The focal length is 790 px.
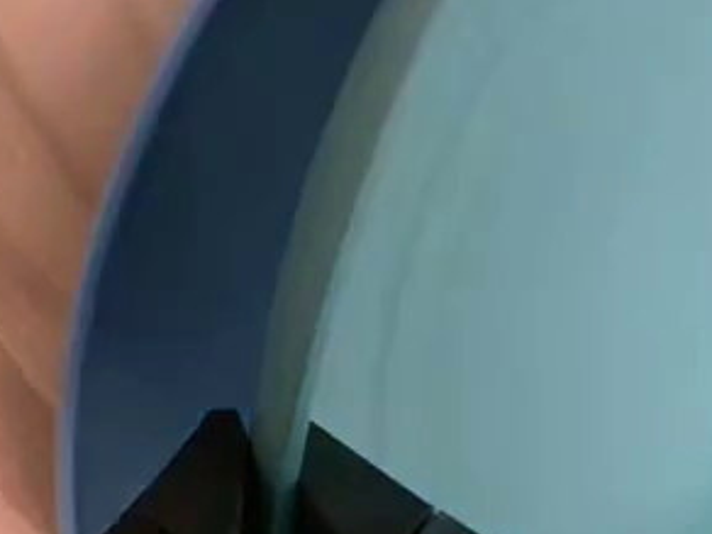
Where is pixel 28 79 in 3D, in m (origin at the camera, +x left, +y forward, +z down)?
(0.046, 0.106, -0.027)

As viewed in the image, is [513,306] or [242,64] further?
[513,306]

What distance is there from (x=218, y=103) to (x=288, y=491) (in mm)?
64

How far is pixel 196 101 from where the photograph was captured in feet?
0.40

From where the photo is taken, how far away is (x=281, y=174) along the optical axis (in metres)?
0.14

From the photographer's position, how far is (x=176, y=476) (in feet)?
0.26

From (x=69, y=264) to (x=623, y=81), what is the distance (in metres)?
0.10

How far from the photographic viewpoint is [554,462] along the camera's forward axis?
0.17 m

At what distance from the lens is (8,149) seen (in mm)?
107

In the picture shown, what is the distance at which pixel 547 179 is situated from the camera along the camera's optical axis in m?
0.14

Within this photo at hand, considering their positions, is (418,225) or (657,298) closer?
(418,225)

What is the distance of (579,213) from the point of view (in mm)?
148

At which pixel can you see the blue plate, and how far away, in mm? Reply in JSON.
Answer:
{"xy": [149, 276], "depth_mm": 127}

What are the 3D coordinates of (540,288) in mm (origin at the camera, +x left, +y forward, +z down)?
(-31, 149, 4)

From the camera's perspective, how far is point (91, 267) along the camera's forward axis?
12.0cm

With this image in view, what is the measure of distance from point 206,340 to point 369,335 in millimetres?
30

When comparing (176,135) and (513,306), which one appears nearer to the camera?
(176,135)

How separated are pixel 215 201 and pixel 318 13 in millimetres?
34
